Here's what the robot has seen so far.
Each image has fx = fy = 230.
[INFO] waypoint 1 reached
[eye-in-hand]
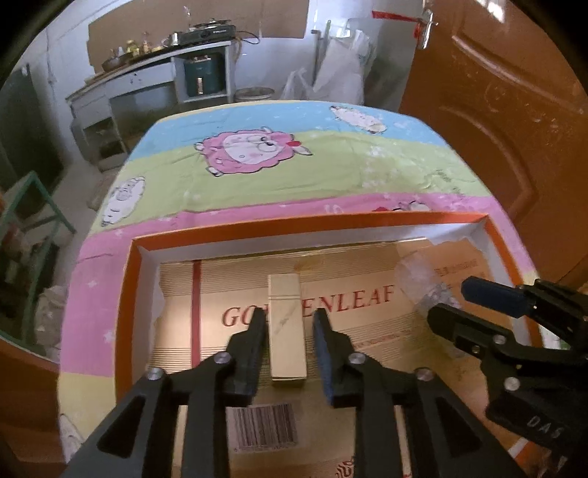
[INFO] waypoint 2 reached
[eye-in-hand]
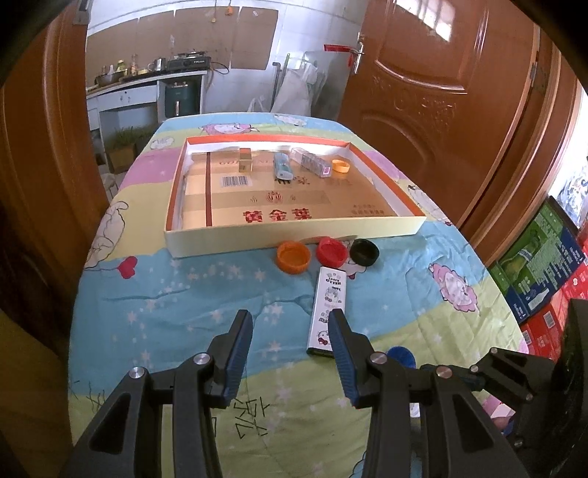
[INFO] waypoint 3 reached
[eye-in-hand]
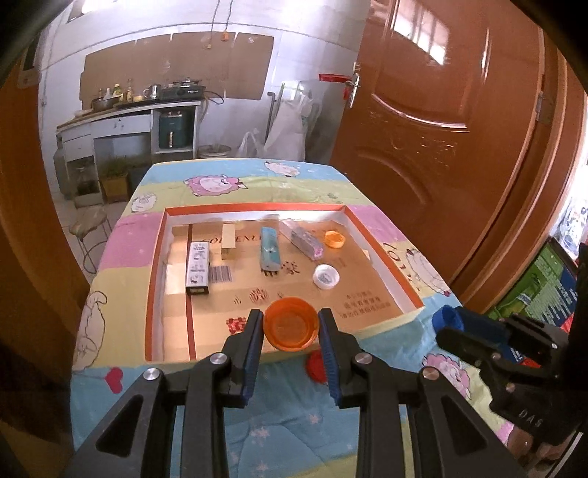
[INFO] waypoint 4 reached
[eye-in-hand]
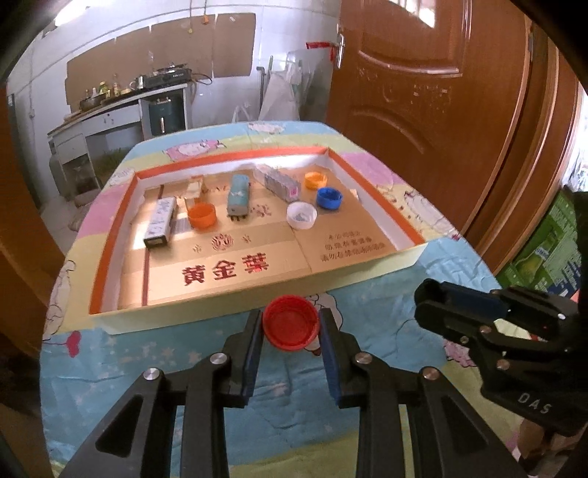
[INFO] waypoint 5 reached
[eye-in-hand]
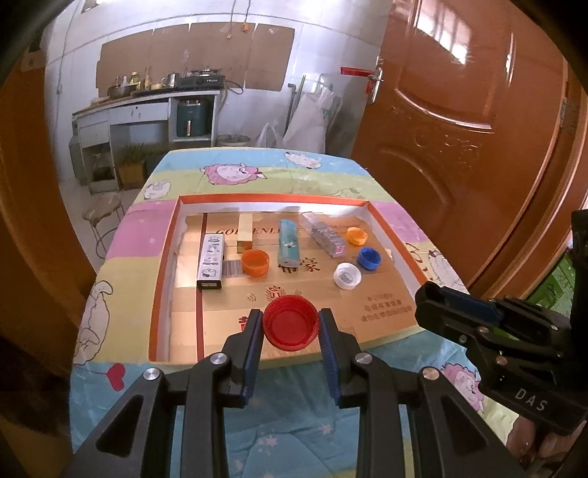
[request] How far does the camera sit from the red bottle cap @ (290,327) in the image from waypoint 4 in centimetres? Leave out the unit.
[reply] 11.8
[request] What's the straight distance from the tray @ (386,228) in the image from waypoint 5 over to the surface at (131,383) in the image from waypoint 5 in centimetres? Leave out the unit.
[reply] 37.0
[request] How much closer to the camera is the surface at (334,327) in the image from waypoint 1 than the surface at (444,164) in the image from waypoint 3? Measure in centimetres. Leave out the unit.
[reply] 39.1
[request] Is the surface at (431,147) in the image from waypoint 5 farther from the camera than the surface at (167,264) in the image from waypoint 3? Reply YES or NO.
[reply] YES.
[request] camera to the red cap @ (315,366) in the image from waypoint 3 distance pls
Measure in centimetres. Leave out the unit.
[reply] 18.9
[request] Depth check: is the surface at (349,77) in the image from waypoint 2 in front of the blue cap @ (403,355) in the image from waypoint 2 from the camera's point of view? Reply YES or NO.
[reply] NO.
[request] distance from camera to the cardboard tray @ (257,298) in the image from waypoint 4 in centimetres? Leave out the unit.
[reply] 15.6
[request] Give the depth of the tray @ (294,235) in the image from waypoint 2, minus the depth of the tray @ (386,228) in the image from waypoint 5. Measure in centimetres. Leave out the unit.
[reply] -11.1
